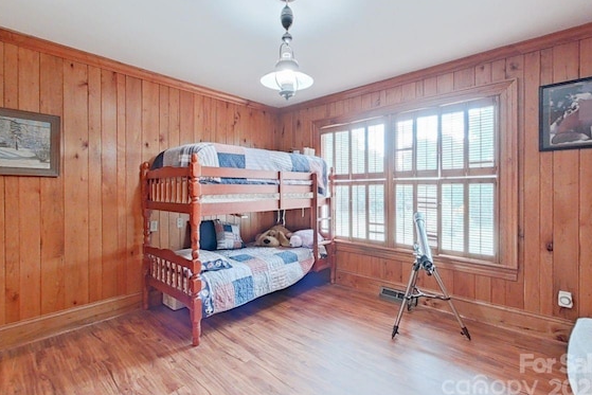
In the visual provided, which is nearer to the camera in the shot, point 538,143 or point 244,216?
point 538,143

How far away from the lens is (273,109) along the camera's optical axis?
4.50 m

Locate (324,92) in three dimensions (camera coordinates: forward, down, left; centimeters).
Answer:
(383, -137, -37)

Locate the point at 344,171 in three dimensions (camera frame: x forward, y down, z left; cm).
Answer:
(391, -35, -64)

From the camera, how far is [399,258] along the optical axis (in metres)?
3.36

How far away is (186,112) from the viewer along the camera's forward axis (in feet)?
11.4

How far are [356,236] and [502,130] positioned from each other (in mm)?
1902

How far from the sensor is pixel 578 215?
237cm

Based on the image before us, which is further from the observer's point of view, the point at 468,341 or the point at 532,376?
the point at 468,341

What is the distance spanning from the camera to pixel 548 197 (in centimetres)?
249

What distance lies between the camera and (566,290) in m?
2.44

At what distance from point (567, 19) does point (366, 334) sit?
2.87m

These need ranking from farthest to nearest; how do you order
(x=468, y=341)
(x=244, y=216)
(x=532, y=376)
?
(x=244, y=216) → (x=468, y=341) → (x=532, y=376)

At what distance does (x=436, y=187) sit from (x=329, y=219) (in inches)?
53.9

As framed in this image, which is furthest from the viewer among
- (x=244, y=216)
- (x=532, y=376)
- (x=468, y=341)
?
(x=244, y=216)

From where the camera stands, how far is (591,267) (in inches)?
91.8

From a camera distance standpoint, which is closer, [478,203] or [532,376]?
[532,376]

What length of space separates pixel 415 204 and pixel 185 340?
2597 millimetres

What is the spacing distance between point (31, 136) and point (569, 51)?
4429mm

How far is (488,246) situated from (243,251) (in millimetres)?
2537

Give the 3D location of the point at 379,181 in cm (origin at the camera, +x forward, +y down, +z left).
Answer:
(353, -19, -99)

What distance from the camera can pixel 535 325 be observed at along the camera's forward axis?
2.57m

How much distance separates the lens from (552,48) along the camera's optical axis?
2427mm
